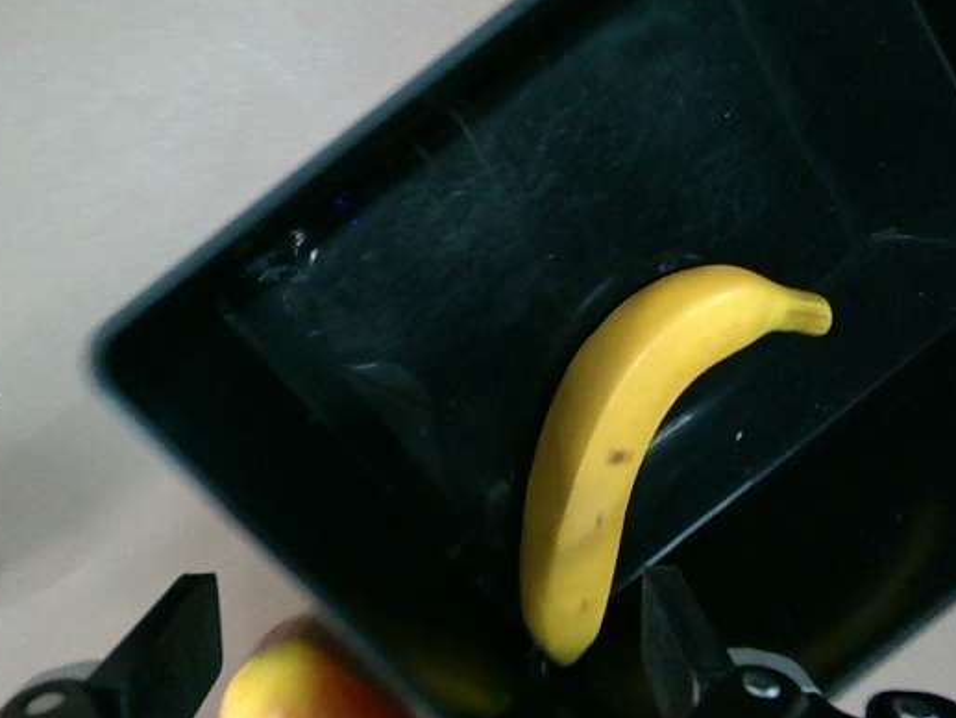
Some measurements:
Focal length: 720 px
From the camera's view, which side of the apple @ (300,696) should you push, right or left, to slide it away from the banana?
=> Right
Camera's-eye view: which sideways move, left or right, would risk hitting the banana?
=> Right
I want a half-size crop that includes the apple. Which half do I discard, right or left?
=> Right
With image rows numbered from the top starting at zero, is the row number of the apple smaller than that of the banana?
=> No
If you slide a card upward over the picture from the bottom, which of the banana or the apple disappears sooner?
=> The apple
